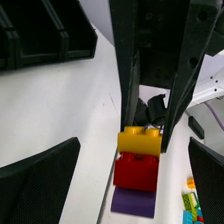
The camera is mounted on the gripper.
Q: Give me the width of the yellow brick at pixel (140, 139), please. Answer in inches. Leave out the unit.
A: 0.8
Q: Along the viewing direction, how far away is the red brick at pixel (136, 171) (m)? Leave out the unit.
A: 0.136
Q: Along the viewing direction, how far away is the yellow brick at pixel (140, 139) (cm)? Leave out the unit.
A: 14.0
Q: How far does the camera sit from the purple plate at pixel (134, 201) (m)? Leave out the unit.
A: 0.136
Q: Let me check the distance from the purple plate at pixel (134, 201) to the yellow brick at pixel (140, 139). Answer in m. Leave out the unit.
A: 0.045
